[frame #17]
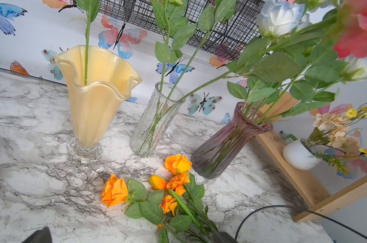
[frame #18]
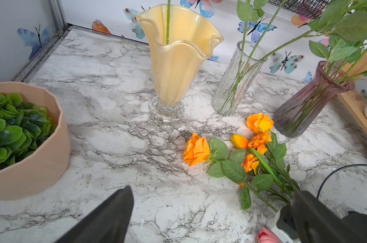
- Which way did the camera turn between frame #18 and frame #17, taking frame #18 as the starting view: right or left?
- right
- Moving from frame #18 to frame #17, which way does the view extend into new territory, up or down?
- up
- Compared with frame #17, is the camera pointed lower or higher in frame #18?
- lower
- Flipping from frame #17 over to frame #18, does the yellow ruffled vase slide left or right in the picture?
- right
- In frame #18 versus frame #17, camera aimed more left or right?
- left
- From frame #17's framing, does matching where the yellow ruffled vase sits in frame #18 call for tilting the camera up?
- no
